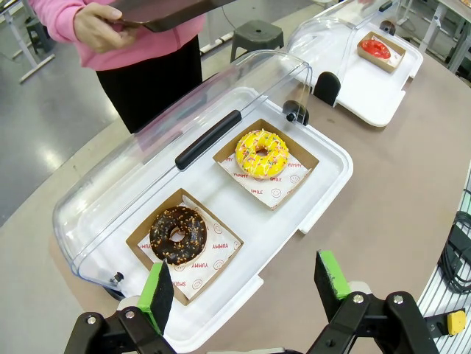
<question>Determine the physical width of the yellow donut at x=259, y=166. Roughly is fine.</question>
<answer>Looks like 9 centimeters.</answer>
<question>What depth would a depth sensor at the camera report for the chocolate donut at x=180, y=252? Roughly is fine.</question>
<answer>Somewhere near 38 centimeters.</answer>
